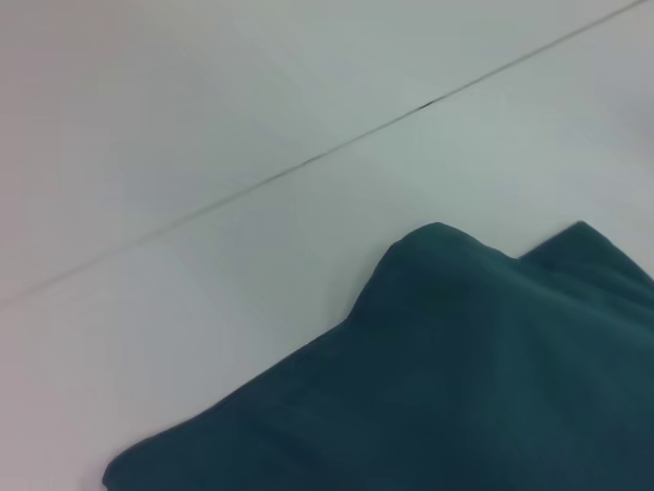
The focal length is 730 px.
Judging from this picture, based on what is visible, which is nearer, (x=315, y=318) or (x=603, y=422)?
(x=603, y=422)

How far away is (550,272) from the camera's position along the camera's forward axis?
1.301ft

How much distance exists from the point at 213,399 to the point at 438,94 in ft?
0.992

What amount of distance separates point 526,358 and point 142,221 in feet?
0.725

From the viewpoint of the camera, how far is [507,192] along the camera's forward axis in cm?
46.3

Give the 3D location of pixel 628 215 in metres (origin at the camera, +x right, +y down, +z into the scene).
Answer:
(0.187, -0.019, 0.458)

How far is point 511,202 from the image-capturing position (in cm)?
45.7

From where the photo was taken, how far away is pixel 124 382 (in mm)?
337

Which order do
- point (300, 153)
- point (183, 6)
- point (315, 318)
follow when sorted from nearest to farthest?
point (315, 318) < point (300, 153) < point (183, 6)

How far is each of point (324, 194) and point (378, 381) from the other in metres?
0.144

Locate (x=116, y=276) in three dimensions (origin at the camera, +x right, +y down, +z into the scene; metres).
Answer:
(-0.111, 0.016, 0.382)

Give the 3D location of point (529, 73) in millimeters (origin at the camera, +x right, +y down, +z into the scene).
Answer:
(157, -134, 568)

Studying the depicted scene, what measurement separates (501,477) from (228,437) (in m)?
0.115

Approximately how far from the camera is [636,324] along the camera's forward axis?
0.360 m

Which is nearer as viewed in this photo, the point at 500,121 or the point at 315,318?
the point at 315,318

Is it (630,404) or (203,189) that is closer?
(630,404)

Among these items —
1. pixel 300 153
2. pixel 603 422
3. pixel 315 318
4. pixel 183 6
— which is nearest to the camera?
pixel 603 422

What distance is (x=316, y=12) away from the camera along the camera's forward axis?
0.608 meters

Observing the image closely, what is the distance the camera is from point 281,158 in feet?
1.530

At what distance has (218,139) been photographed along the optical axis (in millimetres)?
475

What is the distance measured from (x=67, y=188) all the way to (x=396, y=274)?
20.0 centimetres

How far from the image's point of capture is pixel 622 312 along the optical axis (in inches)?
14.42

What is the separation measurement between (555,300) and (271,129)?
0.731 ft
